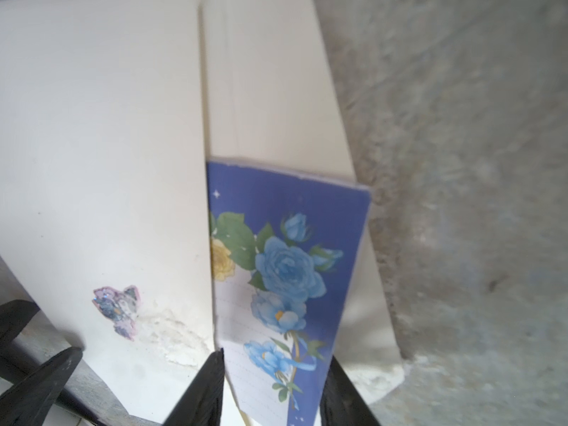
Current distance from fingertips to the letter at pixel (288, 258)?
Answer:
4.9 centimetres
